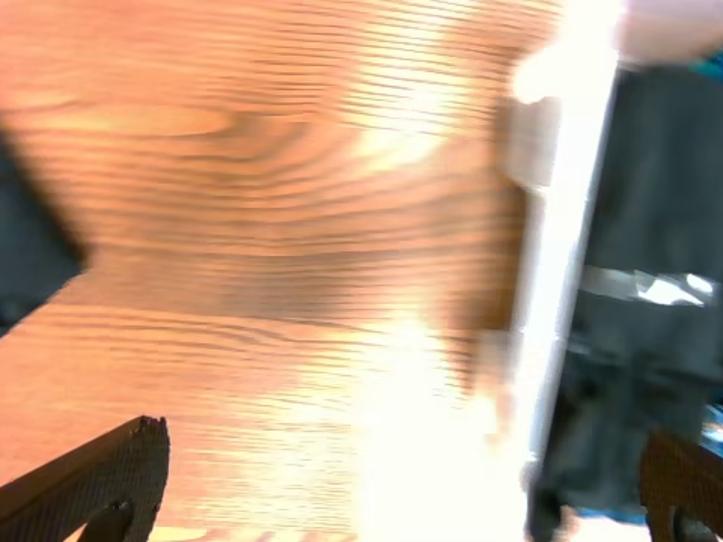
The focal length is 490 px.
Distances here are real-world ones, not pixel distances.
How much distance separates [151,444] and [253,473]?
0.279 metres

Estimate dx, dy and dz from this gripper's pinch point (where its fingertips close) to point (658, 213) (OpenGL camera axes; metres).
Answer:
(0.110, 0.057, -0.087)

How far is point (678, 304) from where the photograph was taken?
20.0 cm

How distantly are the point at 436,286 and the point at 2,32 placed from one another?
28.3 cm

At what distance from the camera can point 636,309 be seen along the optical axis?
7.99 inches

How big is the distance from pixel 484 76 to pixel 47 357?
323 mm

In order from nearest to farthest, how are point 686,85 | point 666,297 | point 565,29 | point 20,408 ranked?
point 686,85, point 666,297, point 565,29, point 20,408

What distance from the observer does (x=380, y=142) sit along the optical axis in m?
0.291

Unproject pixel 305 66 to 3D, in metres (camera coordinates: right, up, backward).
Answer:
(-0.032, 0.117, -0.283)

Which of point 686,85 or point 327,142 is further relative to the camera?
point 327,142

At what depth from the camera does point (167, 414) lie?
33.6cm

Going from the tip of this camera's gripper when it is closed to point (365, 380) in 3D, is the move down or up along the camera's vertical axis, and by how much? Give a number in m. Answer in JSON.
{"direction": "down", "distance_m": 0.039}

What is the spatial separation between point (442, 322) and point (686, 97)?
191mm

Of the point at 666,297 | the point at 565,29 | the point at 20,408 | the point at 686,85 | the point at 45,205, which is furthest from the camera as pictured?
the point at 20,408

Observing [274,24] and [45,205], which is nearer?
[274,24]

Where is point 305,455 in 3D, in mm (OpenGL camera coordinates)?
(-39, -128, -343)

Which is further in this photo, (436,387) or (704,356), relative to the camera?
(436,387)

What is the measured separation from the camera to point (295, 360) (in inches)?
12.85

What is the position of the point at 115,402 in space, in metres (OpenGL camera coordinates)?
(-0.162, -0.087, -0.334)

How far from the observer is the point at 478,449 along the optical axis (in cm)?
34.0

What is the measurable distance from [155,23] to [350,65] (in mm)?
109

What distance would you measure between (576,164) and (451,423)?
0.228 meters

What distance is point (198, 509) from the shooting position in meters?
0.354

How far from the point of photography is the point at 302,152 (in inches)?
11.59

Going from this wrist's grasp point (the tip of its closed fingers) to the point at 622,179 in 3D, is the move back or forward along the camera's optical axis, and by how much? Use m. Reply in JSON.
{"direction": "forward", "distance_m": 0.085}

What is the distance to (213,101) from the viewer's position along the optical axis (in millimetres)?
288

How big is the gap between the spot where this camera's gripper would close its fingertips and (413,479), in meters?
0.279
